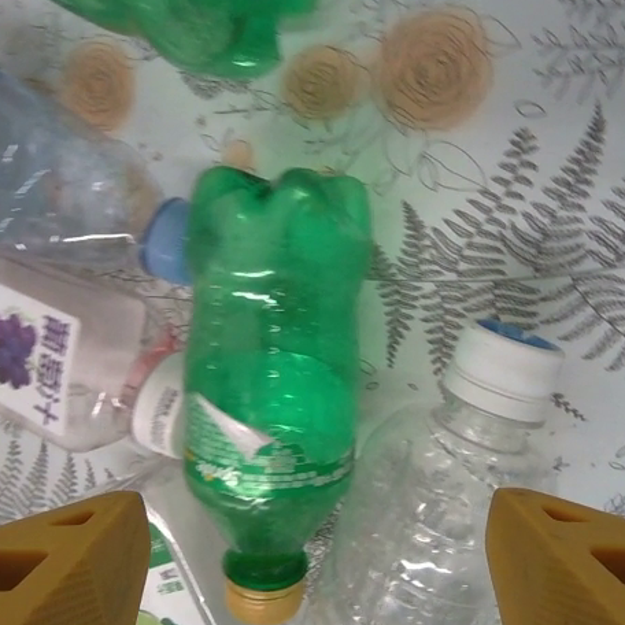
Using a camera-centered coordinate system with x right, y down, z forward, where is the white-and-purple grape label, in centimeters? (-12.5, 0.9, 22.3)
